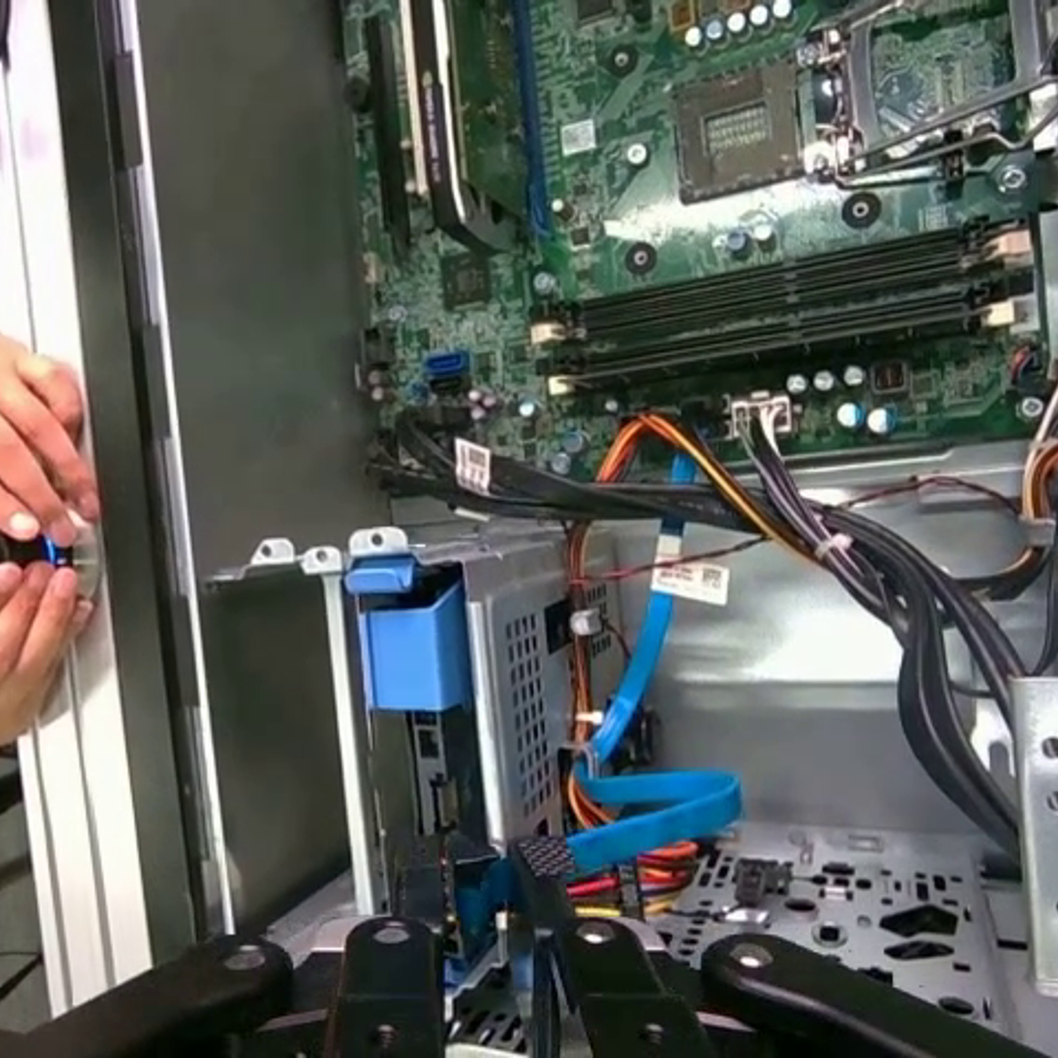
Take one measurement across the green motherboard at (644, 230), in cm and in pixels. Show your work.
Actual span ≈ 24.6 cm
Edge pixels: (363, 241), (1035, 217)
Span in pixels = √((1035 − 363)² + (241 − 217)²) = 672 px
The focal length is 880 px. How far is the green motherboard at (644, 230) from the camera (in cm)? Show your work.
Distance = focal length × actual span / span in pixels = 880 × 24.6 / 672 = 32.2 cm
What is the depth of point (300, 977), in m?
0.11
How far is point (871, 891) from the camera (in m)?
0.30
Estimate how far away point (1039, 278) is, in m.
0.27
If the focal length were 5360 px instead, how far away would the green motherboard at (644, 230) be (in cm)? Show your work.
Distance = focal length × actual span / span in pixels = 5360 × 24.6 / 672 = 196.2 cm
